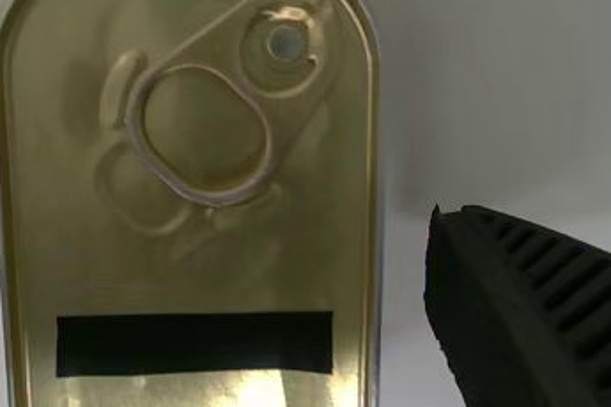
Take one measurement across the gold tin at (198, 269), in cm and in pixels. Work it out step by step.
Actual span ≈ 5.9 cm
Opposite edges: (2, 273), (377, 266)
Span in the image = sqrt((377 - 2)^2 + (273 - 266)^2) = 375 px
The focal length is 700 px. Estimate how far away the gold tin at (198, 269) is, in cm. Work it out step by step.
Depth = focal length * actual span / span in the image = 700 * 5.9 / 375 = 11.0 cm
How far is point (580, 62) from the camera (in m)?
0.147
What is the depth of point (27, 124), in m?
0.106
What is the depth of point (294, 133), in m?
0.106
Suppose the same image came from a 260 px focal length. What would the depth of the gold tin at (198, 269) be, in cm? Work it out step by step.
Depth = focal length * actual span / span in the image = 260 * 5.9 / 375 = 4.1 cm
